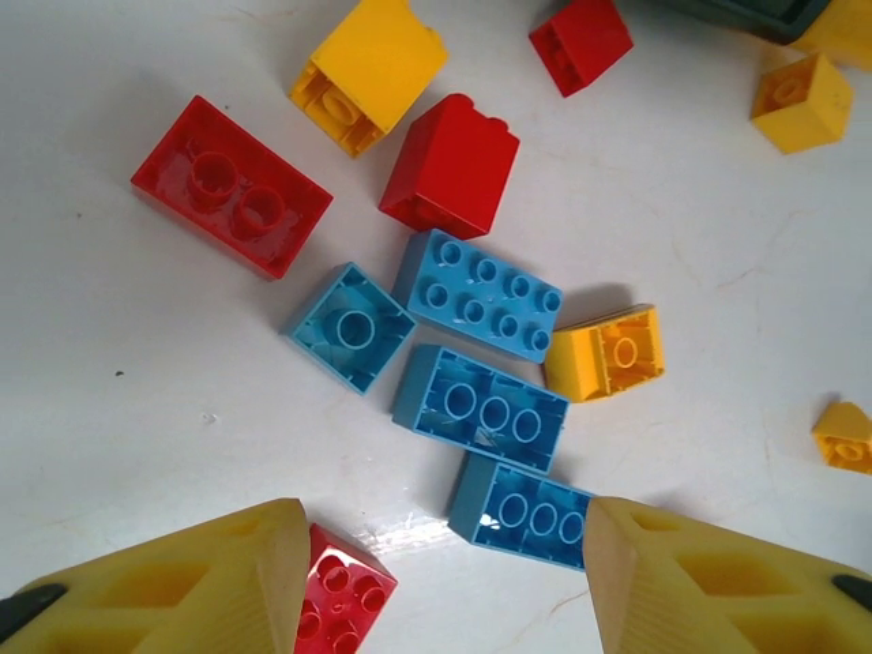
Question: If this photo were flipped horizontally, which side of the red lego at column 207, row 170 would the blue lego at column 455, row 286 appear on, right or left?
Answer: left

Question: If this photo were rotated 90 degrees counterclockwise, would the yellow lego at column 364, row 75 be above or below the red lego at column 207, row 170?
Answer: above

Question: If the picture were mirrored top-to-bottom, would the blue lego at column 455, row 286 then sit nearer the top edge than the blue brick at column 455, row 401?
Answer: no

